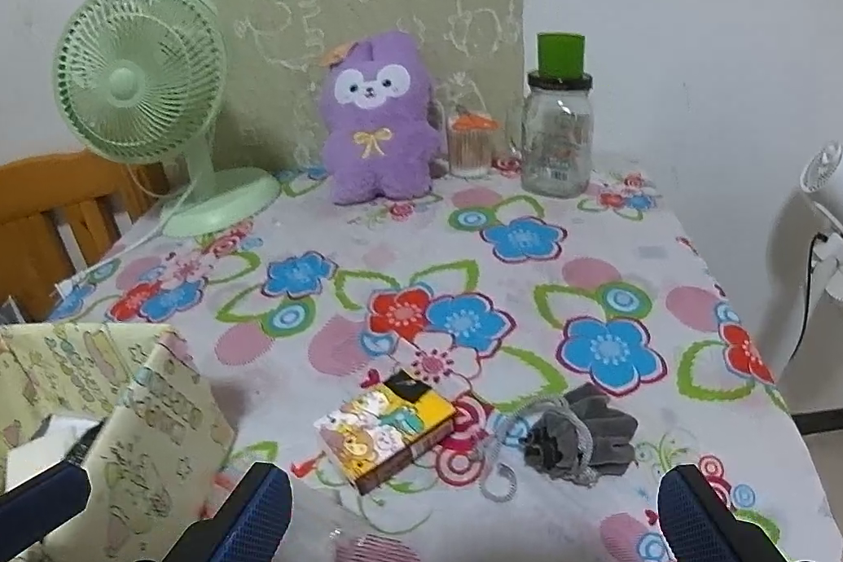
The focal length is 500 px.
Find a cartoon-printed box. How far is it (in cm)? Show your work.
Pixel: (388, 428)
Endpoints: (335, 462), (438, 392)
Size in pixels = √((438 − 335)² + (462 − 392)²) = 125 px
Actual size ≈ 7.4 cm
Distance from the camera = focal length × actual size ÷ size in pixels = 500 × 7.4 ÷ 125 = 29.6 cm
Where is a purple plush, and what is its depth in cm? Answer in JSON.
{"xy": [384, 114], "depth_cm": 52.5}
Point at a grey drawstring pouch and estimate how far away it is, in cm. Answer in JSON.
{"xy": [580, 432], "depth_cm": 25.9}
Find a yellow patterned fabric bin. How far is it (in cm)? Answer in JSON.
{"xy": [152, 419], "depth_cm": 21.4}
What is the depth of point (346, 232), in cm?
51.0
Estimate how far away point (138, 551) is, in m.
0.189
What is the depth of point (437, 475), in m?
0.284
